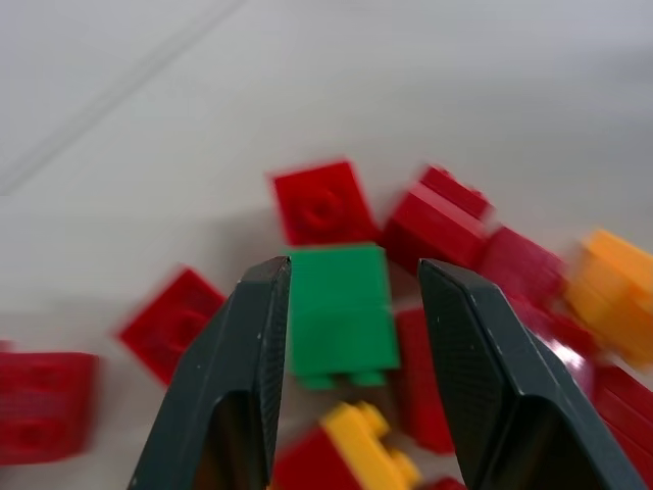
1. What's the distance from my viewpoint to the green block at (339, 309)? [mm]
128
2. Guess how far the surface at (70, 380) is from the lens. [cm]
12.8
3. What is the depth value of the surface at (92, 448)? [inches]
5.3
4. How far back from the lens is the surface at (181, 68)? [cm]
20.8
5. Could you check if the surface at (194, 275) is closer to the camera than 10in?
yes
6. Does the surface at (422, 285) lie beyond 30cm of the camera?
no
